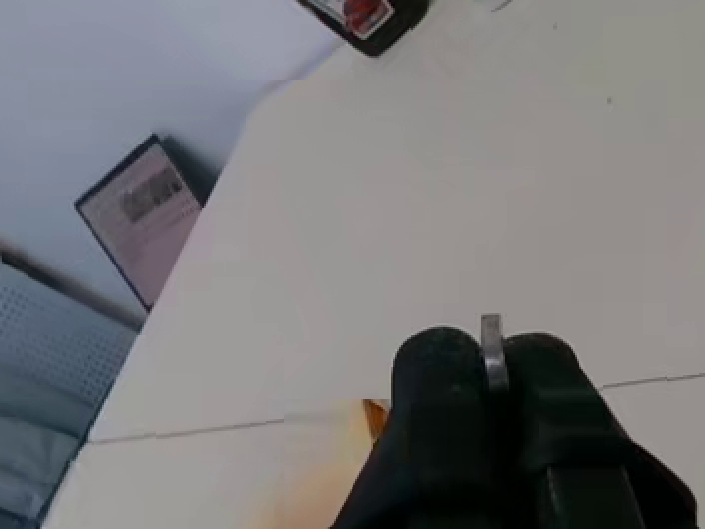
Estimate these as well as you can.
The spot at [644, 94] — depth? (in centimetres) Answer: 33.1 centimeters
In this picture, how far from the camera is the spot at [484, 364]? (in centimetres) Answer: 8.9 centimeters
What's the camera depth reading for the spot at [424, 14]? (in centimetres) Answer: 60.3 centimeters
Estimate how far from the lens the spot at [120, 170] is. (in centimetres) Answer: 109.1 centimeters
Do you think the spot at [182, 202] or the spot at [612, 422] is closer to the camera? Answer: the spot at [612, 422]
